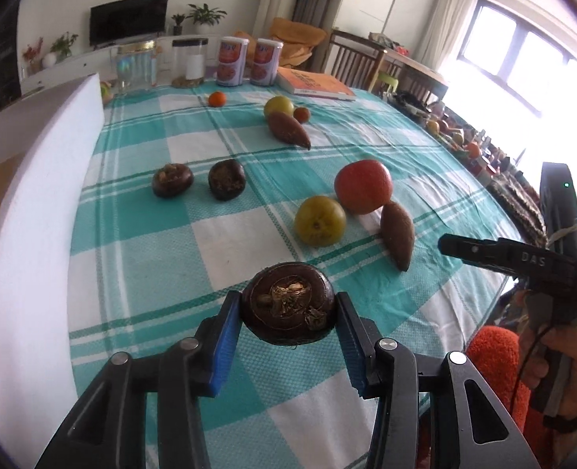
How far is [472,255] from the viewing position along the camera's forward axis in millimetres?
151

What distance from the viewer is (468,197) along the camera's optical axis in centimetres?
42.2

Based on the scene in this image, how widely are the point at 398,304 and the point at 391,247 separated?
0.212 feet

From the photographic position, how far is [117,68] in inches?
12.62

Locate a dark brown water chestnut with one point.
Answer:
(288, 303)

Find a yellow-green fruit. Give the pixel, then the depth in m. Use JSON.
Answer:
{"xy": [319, 220], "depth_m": 0.216}

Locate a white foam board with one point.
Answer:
[34,218]

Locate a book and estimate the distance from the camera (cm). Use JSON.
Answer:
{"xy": [315, 85], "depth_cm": 53.8}

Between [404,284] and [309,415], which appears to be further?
[404,284]

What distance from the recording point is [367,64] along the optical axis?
1.686 metres

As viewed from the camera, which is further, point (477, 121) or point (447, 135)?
point (477, 121)

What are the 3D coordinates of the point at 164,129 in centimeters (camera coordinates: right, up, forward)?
(-19.2, 16.3, 31.7)

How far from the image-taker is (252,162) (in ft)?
0.982

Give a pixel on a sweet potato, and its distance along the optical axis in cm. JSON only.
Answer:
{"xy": [397, 234], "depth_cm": 24.5}

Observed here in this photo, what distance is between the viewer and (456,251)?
0.547ft

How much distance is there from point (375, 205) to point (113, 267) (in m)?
0.270

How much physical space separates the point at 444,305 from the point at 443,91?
128.11 inches

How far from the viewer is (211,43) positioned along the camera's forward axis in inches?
77.41

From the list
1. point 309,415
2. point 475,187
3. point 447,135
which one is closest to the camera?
point 309,415

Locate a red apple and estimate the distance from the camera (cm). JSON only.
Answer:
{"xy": [363, 186], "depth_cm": 24.7}

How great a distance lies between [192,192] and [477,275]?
1.312 feet

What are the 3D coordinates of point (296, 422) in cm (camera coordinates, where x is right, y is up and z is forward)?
(0.6, -13.3, 13.5)

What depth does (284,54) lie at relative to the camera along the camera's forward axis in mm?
1556
